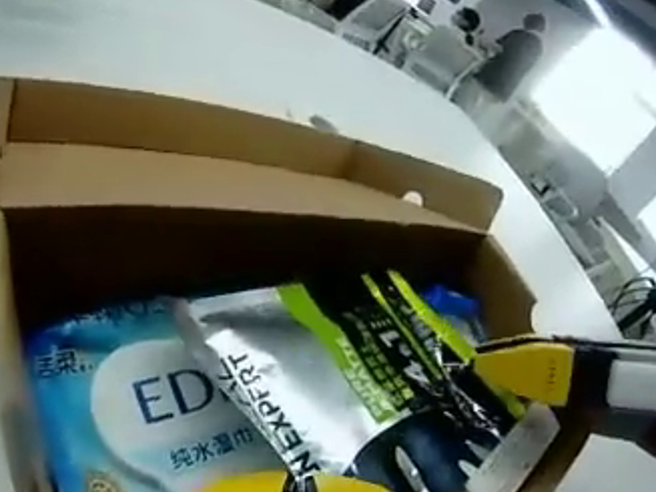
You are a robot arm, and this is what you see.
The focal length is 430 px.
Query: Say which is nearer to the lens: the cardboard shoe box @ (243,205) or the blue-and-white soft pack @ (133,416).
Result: The blue-and-white soft pack
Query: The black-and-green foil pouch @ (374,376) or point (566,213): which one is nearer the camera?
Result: The black-and-green foil pouch @ (374,376)
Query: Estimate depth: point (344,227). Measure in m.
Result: 0.196 m
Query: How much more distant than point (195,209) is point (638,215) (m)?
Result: 3.259 m
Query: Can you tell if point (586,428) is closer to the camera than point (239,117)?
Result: Yes
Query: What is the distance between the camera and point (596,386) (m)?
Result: 0.154 m
